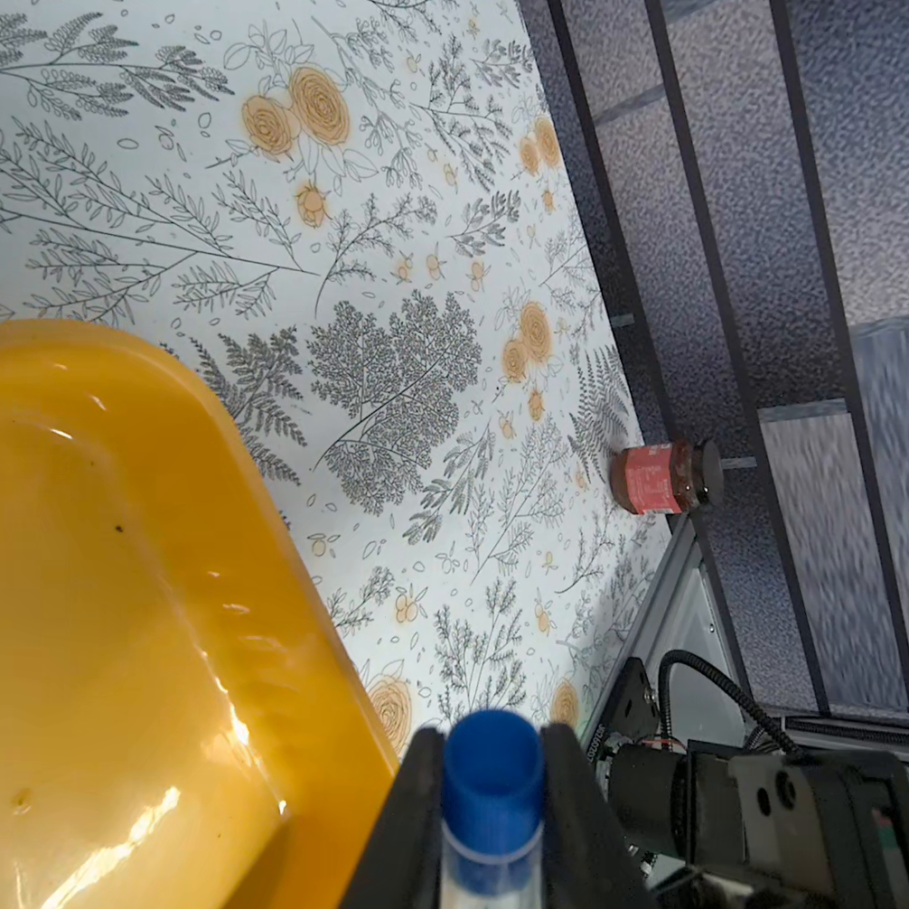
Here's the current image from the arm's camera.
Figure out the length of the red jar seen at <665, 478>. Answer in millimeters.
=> 93 mm
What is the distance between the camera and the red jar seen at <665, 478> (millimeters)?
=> 507 mm
